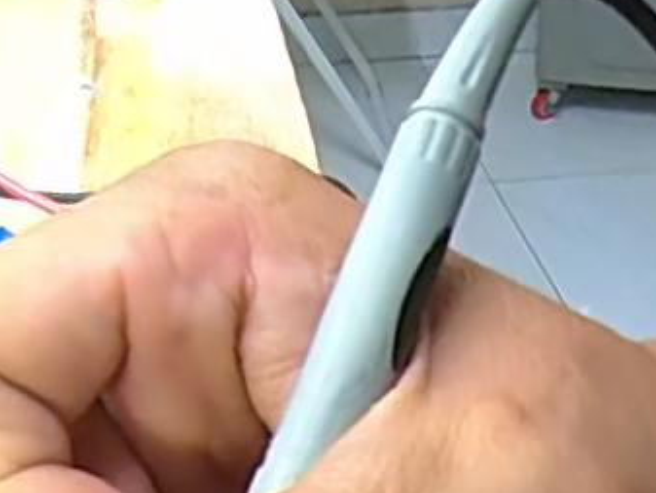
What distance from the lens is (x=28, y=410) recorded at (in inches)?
4.56

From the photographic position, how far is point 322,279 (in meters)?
0.129

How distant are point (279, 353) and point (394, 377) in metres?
0.015

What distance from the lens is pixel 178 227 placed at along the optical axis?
12.5 centimetres

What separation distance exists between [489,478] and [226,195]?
0.045 m

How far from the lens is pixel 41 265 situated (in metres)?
0.119

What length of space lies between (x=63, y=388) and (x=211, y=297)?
0.019 meters

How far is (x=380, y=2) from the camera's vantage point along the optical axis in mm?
2458

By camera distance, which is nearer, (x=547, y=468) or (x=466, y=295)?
(x=547, y=468)

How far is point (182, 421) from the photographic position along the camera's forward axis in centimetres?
13.1

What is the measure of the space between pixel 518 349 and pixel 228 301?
0.114 ft

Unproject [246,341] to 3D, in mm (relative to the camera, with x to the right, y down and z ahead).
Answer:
(-10, 11, 129)

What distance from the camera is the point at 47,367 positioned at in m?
0.118

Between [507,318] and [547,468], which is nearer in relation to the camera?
[547,468]

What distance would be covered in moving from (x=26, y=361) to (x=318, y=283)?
0.112ft

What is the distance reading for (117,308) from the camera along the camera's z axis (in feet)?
0.399

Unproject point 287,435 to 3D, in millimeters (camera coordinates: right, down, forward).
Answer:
(-4, 20, 119)

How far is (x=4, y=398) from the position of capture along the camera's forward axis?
11.5cm

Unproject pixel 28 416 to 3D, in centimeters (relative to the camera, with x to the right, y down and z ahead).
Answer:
(-3.2, 1.8, 11.6)

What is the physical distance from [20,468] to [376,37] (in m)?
2.379
